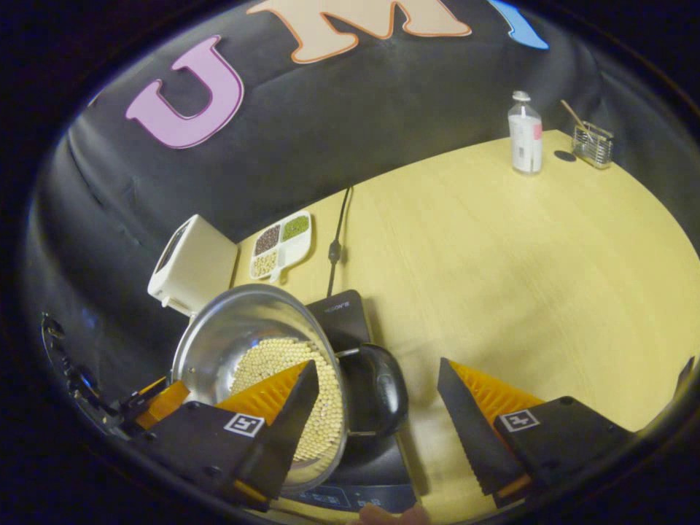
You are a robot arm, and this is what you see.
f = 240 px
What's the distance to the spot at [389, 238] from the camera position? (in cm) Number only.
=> 37.9
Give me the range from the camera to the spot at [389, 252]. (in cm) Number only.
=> 36.3
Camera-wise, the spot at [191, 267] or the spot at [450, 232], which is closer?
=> spot at [450, 232]
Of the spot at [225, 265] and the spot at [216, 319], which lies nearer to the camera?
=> spot at [216, 319]
